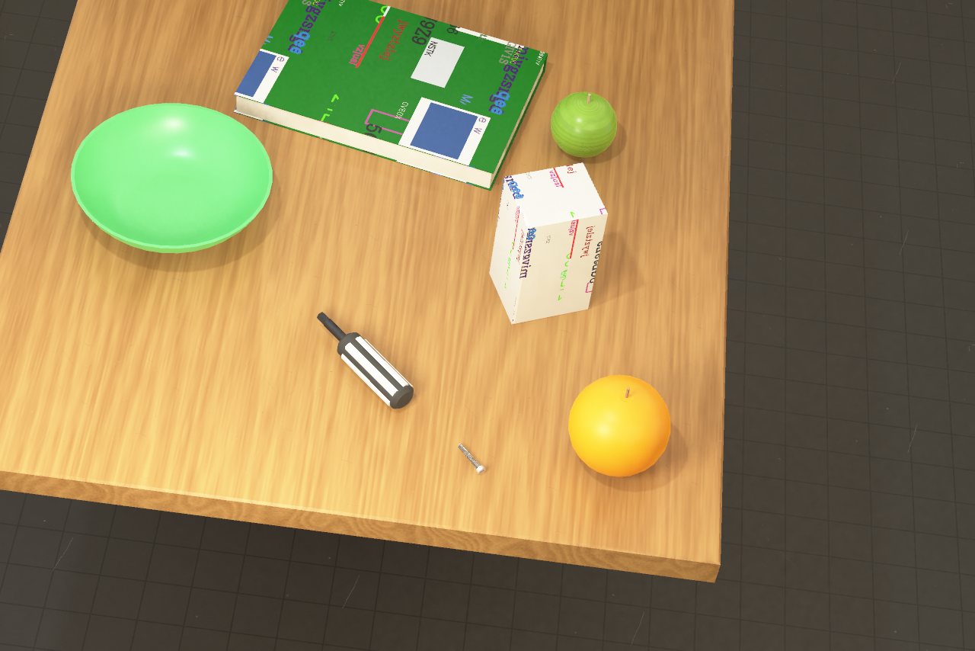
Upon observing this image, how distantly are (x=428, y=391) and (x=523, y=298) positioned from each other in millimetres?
116

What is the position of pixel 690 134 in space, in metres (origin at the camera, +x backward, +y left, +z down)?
(-2.107, -0.189, -0.178)

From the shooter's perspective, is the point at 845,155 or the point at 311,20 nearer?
the point at 311,20

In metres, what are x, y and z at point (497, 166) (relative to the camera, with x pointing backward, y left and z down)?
(-2.045, -0.009, -0.144)

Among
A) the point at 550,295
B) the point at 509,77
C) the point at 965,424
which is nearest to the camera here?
the point at 550,295

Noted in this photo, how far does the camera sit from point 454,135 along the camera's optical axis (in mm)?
2042

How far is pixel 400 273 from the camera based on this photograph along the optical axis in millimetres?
1961

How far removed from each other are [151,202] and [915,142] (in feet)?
4.79

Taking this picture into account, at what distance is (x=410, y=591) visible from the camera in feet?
8.45

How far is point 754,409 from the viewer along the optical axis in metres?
2.80

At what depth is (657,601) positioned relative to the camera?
2601 millimetres

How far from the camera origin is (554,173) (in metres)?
1.88

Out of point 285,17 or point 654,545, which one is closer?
point 654,545

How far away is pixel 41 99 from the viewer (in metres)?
3.01

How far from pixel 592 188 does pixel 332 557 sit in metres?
0.85

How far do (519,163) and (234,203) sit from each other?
26.6cm

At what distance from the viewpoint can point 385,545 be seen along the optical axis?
8.569 feet
